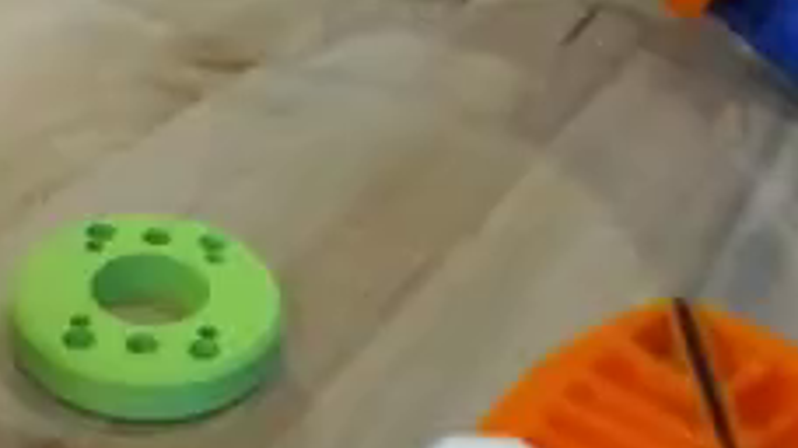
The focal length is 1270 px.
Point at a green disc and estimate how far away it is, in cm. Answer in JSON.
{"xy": [148, 302], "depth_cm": 43.1}
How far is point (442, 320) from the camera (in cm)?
45.7
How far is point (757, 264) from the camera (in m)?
0.52
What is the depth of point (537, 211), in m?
0.52
